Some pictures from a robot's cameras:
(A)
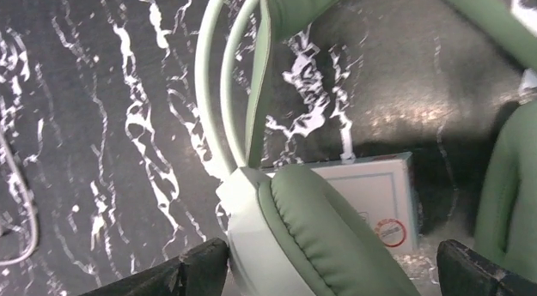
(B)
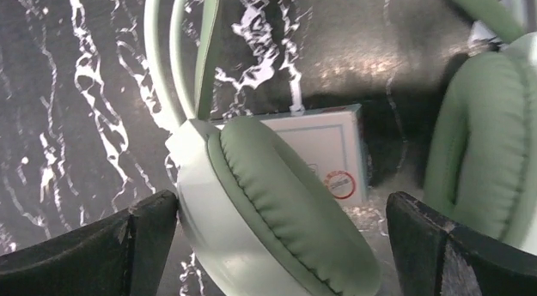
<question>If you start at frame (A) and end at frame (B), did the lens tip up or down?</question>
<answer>Down.</answer>
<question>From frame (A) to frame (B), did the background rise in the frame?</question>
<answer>Yes.</answer>
